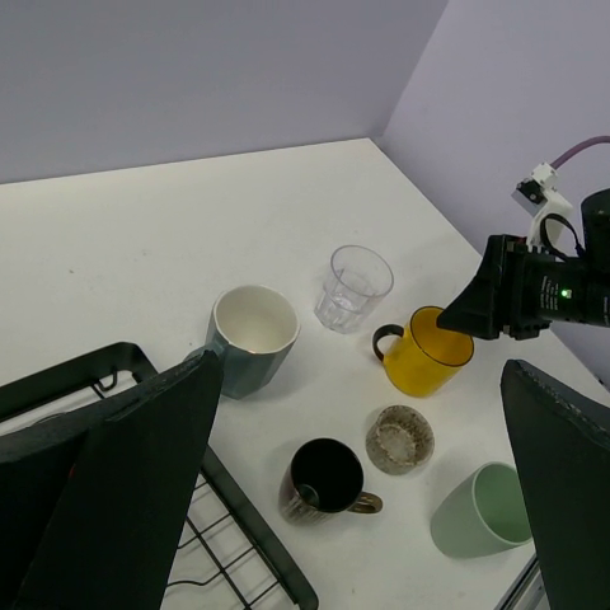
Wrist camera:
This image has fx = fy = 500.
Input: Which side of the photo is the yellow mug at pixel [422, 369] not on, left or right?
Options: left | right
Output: left
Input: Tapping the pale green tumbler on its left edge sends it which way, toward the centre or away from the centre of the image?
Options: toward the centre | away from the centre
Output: away from the centre
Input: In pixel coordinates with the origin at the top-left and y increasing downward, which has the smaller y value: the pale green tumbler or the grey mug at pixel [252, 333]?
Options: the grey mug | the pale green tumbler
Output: the grey mug
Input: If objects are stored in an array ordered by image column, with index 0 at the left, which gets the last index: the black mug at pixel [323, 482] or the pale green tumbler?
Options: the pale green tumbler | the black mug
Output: the pale green tumbler
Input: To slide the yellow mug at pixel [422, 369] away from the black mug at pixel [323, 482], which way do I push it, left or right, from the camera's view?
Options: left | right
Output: right
